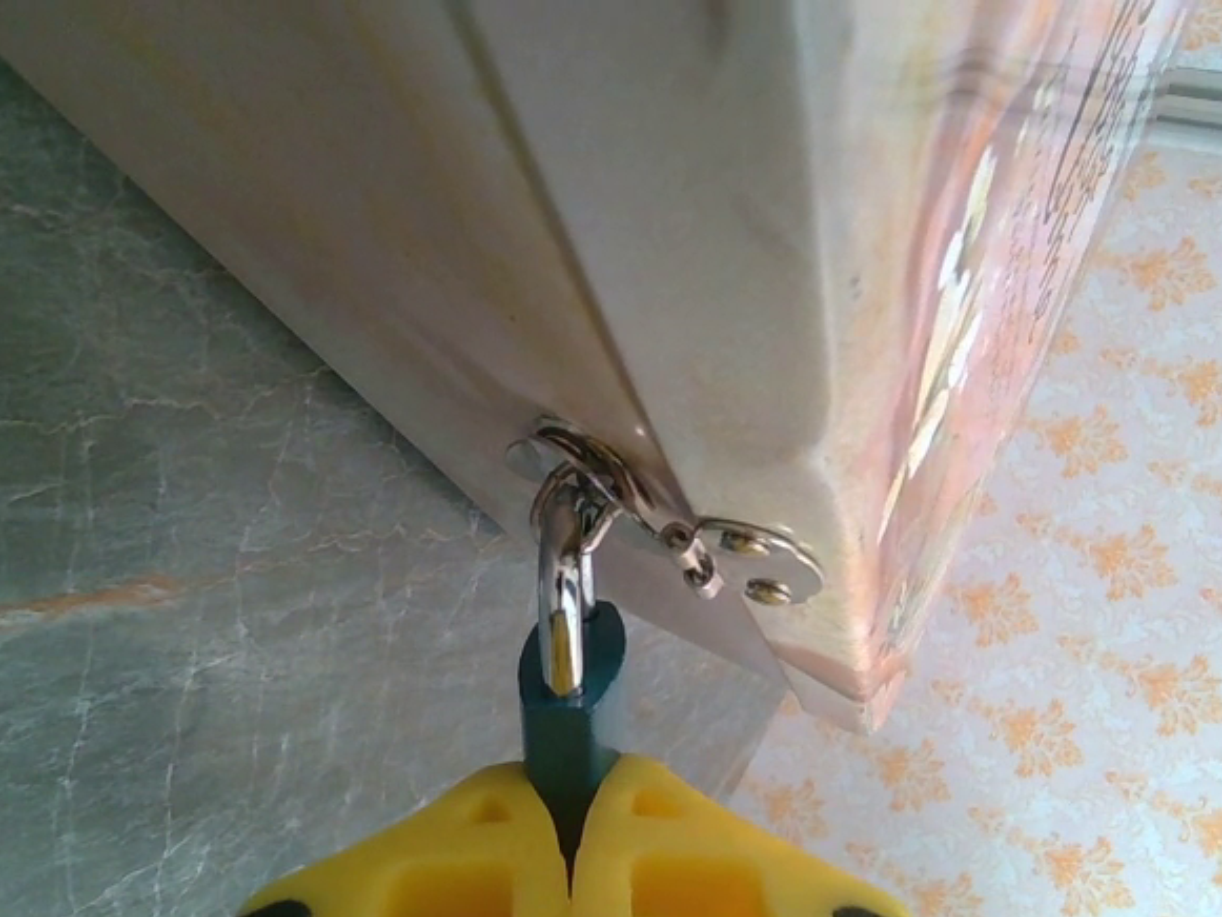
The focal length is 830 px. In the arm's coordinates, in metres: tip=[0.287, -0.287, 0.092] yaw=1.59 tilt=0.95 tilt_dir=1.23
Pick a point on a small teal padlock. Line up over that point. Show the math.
Small teal padlock: at (568, 705)
Going straight down, the gripper lands at: (168, 524)
Offset right in the picture ≈ 0.000 m
Offset up in the picture ≈ 0.020 m (measured parallel to the ground, though from here the point appears below the landing spot)
Picture right, in the arm's axes = (cos(yaw), sin(yaw)) = (cos(1.59), sin(1.59)) = (-0.019, 1.000)
Picture up, in the arm's axes = (-sin(yaw), cos(yaw)) = (-1.000, -0.019)
Move = offset right * picture right + offset up * picture up = 0.000 * (-0.019, 1.000) + 0.020 * (-1.000, -0.019) = (-0.020, 0.000) m
Goal = tip + move = (0.287, -0.287) + (-0.020, 0.000) = (0.267, -0.287) m
Length of the move = sqrt((-0.020)^2 + 0.000^2) = 0.02000 m
Already lined up (within 0.02 m)? 0.02000 >= 0.02, so no
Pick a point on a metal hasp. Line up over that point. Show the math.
Metal hasp: at (747, 556)
Going straight down, the gripper lands at: (168, 524)
Offset right in the picture ≈ 0.023 m
Offset up in the picture ≈ 0.028 m (measured parallel to the ground, though from here the point appears below the landing spot)
Picture right, in the arm's axes = (cos(yaw), sin(yaw)) = (cos(1.59), sin(1.59)) = (-0.019, 1.000)
Picture up, in the arm's axes = (-sin(yaw), cos(yaw)) = (-1.000, -0.019)
Move = offset right * picture right + offset up * picture up = 0.023 * (-0.019, 1.000) + 0.028 * (-1.000, -0.019) = (-0.028, 0.022) m
Goal = tip + move = (0.287, -0.287) + (-0.028, 0.022) = (0.259, -0.265) m
Length of the move = sqrt((-0.028)^2 + 0.022^2) = 0.036 m
Already lined up (within 0.02 m)? 0.036 >= 0.02, so no
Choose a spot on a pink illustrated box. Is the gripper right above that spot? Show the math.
Pink illustrated box: at (800, 253)
Going straight down, the gripper lands at: (168, 524)
Offset right in the picture ≈ 0.014 m
Offset up in the picture ≈ 0.065 m
Picture right, in the arm's axes = (cos(yaw), sin(yaw)) = (cos(1.59), sin(1.59)) = (-0.019, 1.000)
Picture up, in the arm's axes = (-sin(yaw), cos(yaw)) = (-1.000, -0.019)
Move = offset right * picture right + offset up * picture up = 0.014 * (-0.019, 1.000) + 0.065 * (-1.000, -0.019) = (-0.065, 0.013) m
Goal = tip + move = (0.287, -0.287) + (-0.065, 0.013) = (0.222, -0.274) m
Length of the move = sqrt((-0.065)^2 + 0.013^2) = 0.066 m
Lined up (within 0.02 m)? 0.066 >= 0.02, so no
